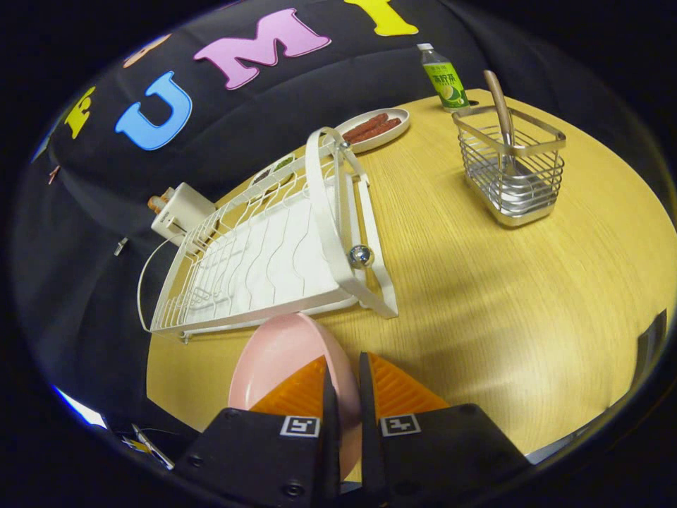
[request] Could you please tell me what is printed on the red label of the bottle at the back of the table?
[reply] The label is green, not red.
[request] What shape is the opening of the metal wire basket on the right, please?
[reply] The basket's opening is rectangular with rounded corners.
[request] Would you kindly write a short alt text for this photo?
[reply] A gripper with orange fingers holds a pink dish beside a white dish rack on a wooden table.
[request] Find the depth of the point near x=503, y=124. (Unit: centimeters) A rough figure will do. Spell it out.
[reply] Fifteen centimetres
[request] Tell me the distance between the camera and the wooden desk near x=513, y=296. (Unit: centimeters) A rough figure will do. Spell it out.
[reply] Fourteen centimetres
